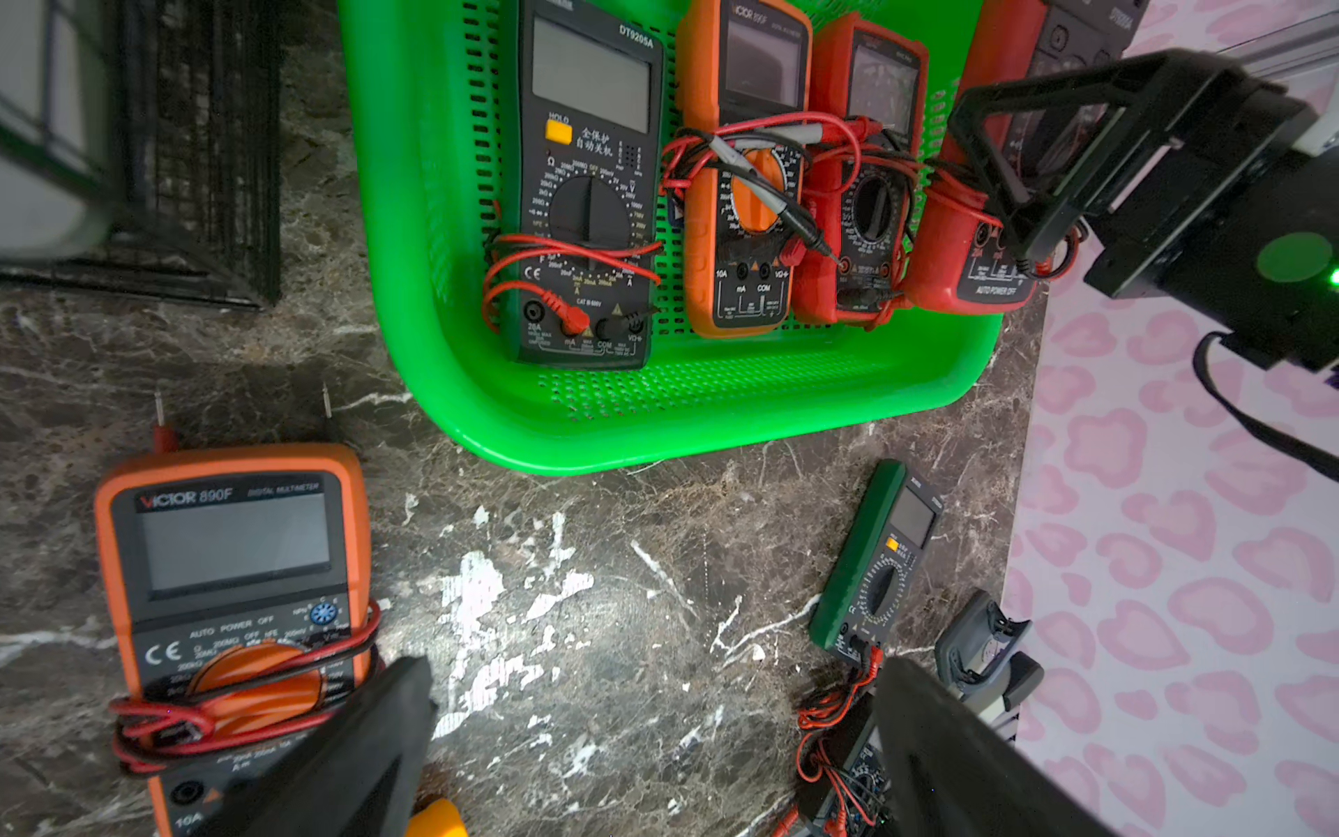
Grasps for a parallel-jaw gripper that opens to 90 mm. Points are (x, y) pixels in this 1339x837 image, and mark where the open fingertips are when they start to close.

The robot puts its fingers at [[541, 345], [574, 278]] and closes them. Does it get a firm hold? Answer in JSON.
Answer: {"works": true}

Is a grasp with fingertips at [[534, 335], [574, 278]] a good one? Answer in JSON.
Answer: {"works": true}

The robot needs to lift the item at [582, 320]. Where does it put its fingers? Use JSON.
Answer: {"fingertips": [[533, 333], [569, 277]]}

